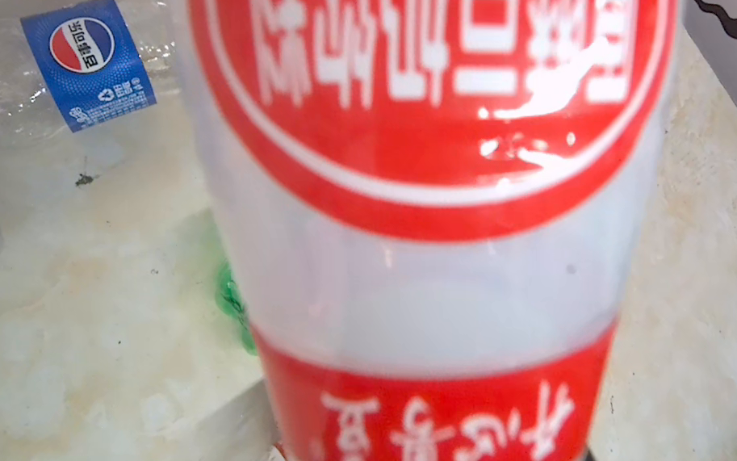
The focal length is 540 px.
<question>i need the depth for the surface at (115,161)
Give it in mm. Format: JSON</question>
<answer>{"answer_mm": 319}</answer>
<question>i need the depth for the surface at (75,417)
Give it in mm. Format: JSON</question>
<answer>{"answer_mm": 291}</answer>
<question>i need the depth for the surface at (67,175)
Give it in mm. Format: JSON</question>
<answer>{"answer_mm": 310}</answer>
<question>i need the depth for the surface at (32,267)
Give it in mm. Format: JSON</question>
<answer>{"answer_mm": 297}</answer>
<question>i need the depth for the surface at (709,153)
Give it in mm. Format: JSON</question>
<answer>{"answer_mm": 492}</answer>
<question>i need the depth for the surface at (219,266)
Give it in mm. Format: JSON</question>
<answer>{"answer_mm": 325}</answer>
